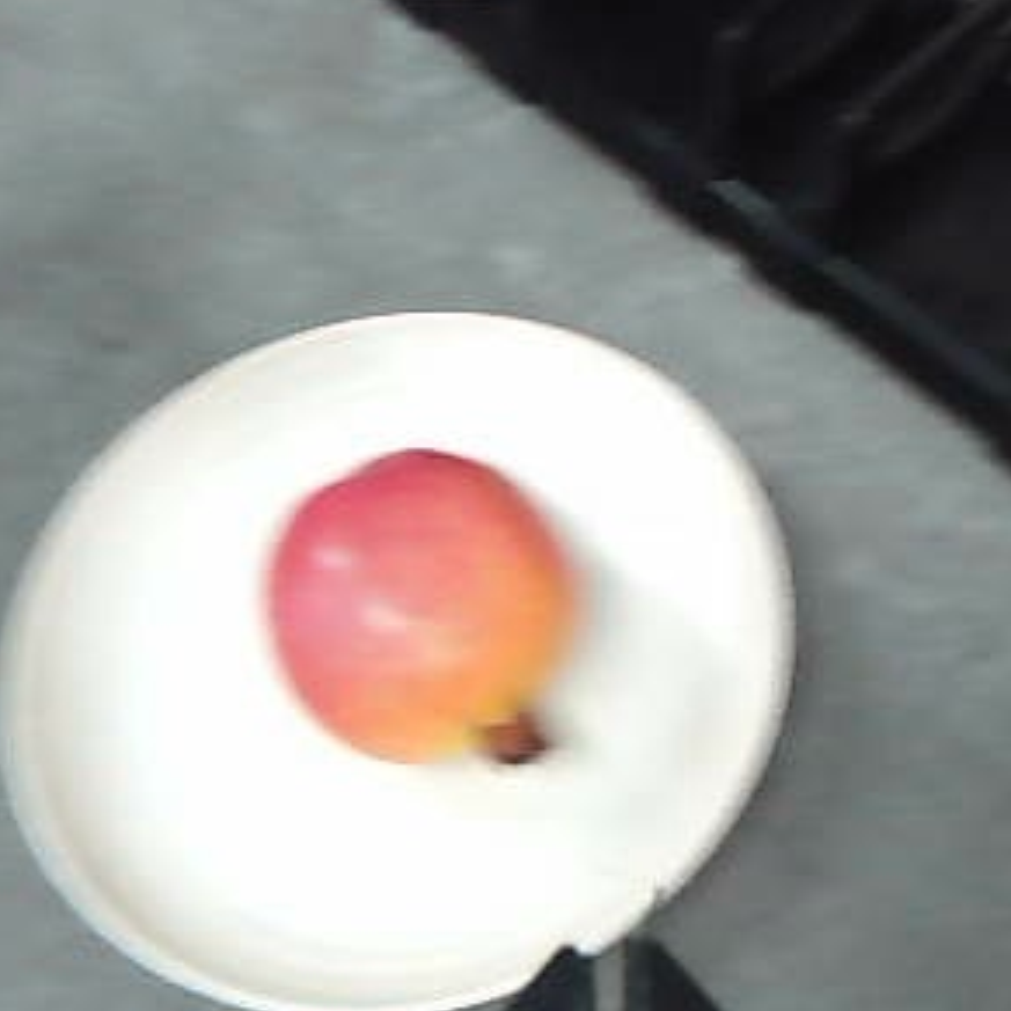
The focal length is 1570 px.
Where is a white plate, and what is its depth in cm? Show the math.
Pixel: (300, 877)
Edges: (1, 665), (790, 665)
Apparent size = 790 - 1 = 789 px
True size ≈ 20.5 cm
Depth = focal length × true size / apparent size = 1570 × 20.5 / 789 = 40.8 cm
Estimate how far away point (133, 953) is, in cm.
37.5
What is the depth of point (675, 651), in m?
0.424
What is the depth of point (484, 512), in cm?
38.4
